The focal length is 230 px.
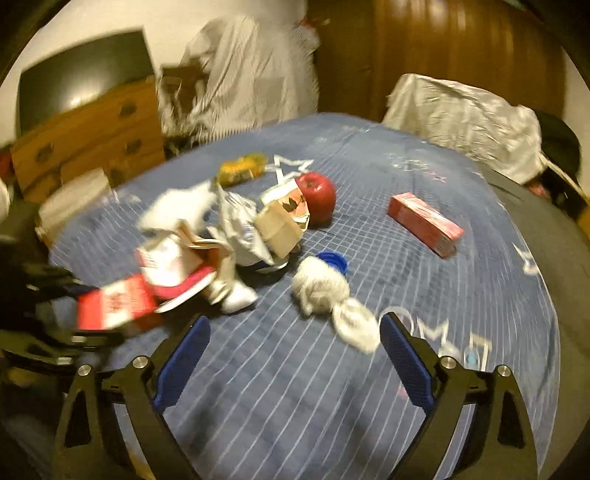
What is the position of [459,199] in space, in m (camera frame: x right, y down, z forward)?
(0.366, -0.118, 0.397)

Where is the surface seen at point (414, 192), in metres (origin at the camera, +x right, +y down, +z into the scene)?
(0.232, -0.117, 0.387)

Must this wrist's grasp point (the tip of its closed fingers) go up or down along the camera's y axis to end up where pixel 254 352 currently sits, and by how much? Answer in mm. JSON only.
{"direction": "down", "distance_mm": 37}

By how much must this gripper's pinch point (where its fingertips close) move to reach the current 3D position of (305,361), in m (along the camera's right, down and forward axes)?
(0.007, 0.043, 0.024)

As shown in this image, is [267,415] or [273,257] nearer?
[267,415]

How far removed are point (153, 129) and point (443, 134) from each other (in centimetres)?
161.3

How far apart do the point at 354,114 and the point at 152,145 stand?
82.87 inches

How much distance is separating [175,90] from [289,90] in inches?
35.27

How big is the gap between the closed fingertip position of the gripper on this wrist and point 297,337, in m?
0.047

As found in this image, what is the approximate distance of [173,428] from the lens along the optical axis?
0.106 metres

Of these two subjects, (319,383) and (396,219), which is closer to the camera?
(319,383)

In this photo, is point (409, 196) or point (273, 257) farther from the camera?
point (409, 196)

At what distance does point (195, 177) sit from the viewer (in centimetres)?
36.1

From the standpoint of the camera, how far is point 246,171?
0.362m

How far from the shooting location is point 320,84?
6.663ft

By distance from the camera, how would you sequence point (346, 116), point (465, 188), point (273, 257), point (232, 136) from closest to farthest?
point (273, 257) → point (465, 188) → point (232, 136) → point (346, 116)

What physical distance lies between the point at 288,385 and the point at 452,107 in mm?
1556

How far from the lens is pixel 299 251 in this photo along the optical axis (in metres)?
0.241

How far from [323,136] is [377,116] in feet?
4.734

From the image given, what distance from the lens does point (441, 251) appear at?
25.1 cm

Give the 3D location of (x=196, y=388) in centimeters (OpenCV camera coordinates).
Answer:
(-7.0, 9.7, 13.0)

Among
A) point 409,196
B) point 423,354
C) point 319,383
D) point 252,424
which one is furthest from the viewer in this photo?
point 409,196

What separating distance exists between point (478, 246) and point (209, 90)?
152.1cm

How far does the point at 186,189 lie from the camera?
326mm

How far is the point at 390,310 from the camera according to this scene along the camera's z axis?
19.1cm

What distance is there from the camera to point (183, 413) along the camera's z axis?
4.56 inches

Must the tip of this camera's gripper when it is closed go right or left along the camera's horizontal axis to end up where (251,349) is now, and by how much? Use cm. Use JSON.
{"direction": "left", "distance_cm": 3.3}
